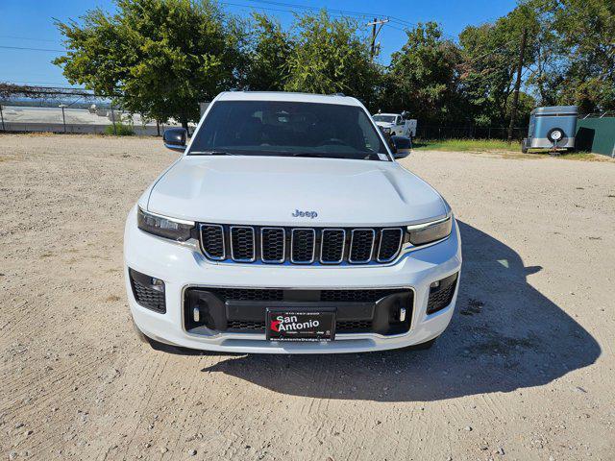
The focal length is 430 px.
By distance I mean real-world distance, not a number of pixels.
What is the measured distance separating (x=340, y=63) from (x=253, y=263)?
82.0 ft

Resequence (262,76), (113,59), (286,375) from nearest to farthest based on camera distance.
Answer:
(286,375) < (113,59) < (262,76)

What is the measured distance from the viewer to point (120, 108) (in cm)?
2511

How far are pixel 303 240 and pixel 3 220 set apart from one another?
5312mm

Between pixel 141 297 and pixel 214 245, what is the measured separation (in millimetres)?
525

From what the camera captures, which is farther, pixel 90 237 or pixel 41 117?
pixel 41 117

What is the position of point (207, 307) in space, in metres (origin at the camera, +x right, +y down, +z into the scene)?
(-0.52, 0.40, 2.24)

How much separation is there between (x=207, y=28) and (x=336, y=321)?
24.8 meters

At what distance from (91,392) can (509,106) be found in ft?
126

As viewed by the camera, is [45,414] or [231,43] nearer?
[45,414]

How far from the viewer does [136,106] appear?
2444cm

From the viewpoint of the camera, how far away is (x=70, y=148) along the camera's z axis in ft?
54.0

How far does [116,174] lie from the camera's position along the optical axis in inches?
404

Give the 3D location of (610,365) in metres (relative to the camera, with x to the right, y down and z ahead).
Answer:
(2.05, 0.91, 2.94)

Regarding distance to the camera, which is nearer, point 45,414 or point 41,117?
point 45,414

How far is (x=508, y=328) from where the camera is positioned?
3377 millimetres

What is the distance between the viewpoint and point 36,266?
4227 millimetres

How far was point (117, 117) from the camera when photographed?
2998 cm

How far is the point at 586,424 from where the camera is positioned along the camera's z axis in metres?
2.38

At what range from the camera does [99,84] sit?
23172 millimetres

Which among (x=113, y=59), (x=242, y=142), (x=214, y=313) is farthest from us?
(x=113, y=59)

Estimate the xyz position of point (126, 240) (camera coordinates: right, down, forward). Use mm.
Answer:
(-1045, 58, 2508)

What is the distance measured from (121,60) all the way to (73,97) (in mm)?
9621
